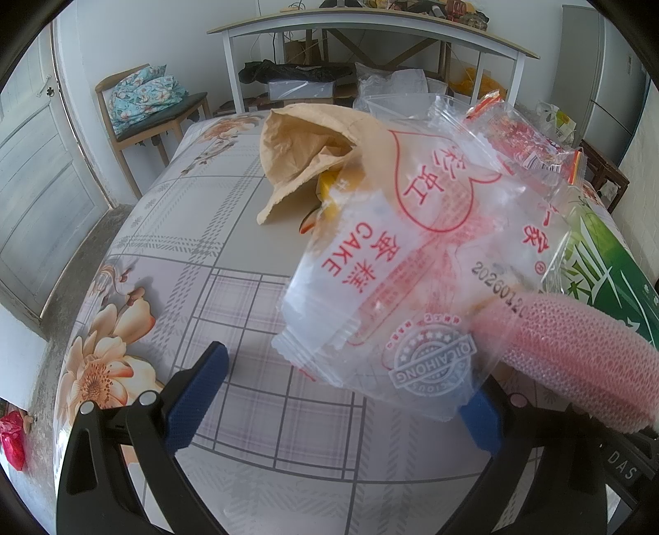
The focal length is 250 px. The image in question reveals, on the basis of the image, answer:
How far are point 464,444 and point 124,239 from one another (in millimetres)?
281

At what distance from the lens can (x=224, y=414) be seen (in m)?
0.098

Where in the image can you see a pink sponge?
[577, 362]

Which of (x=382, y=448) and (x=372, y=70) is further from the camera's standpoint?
(x=372, y=70)

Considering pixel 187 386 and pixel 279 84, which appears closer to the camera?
pixel 187 386

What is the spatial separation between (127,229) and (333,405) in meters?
0.226

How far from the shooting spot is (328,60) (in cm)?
136.1

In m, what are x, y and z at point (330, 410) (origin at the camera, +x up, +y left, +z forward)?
(-0.059, -0.001, 0.103)

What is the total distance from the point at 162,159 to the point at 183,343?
1484 millimetres

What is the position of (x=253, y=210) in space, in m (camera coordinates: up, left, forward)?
(0.051, 0.056, 0.180)

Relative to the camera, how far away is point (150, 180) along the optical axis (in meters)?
1.084

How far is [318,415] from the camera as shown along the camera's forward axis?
0.101 m

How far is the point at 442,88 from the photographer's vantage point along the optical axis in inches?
41.11

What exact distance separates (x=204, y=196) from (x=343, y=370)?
0.189 meters

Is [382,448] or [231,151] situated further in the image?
[231,151]

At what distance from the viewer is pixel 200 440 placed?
90 mm

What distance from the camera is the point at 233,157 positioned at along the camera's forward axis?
23.4 centimetres

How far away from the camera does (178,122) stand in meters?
0.716
